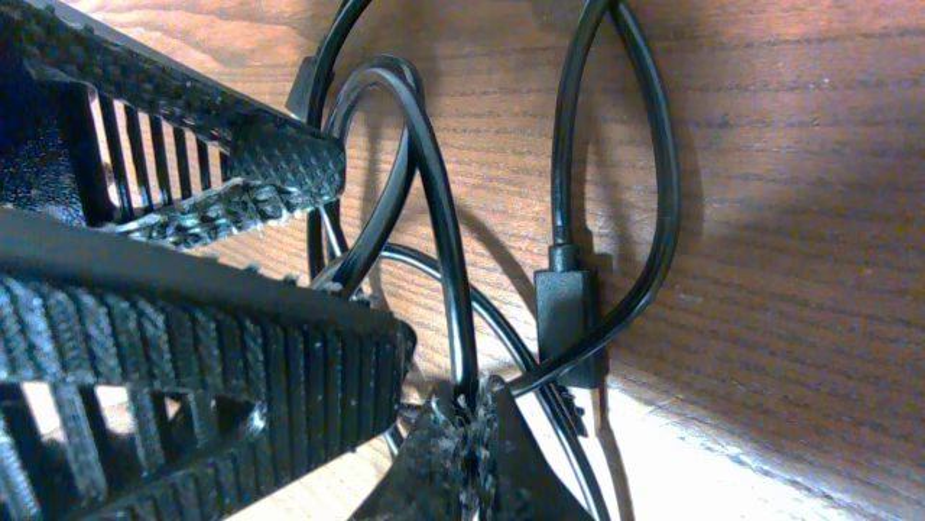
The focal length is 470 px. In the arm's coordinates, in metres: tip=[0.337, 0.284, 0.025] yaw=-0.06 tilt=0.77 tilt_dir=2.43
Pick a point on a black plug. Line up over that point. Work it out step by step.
Black plug: pixel (567, 303)
Going straight down, the gripper lands at: (533, 396)
Gap right in the image ≈ 0.012 m
Gap up in the image ≈ 0.026 m
Image right, in the arm's axes = (cos(yaw), sin(yaw)) = (cos(-0.06), sin(-0.06)) = (0.998, -0.060)
Image up, in the arm's axes = (-sin(yaw), cos(yaw)) = (0.060, 0.998)
Move = gap right × image right + gap up × image up = 0.012 × (0.998, -0.060) + 0.026 × (0.060, 0.998) = (0.014, 0.025) m
Goal = tip + move = (0.337, 0.284) + (0.014, 0.025) = (0.351, 0.309) m
Distance to move = √(0.014² + 0.025²) = 0.029 m
Lined up before moving (within 0.02 m)? 0.029 ≥ 0.02, so no
